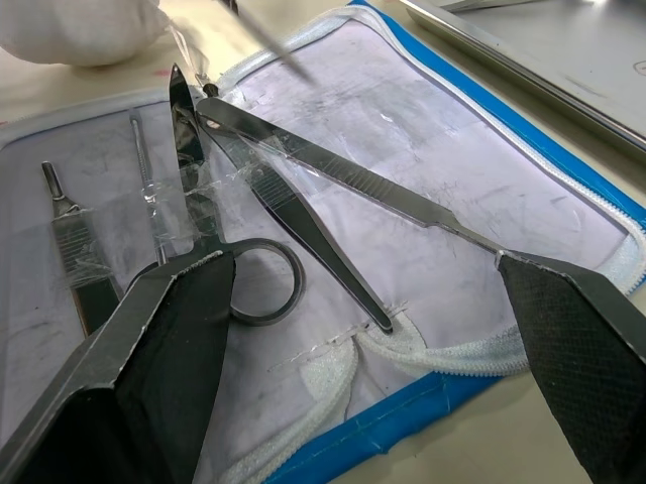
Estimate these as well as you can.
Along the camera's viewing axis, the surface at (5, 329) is 4 inches out.
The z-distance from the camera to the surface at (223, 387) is 3 inches.
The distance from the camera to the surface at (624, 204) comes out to 5 inches.
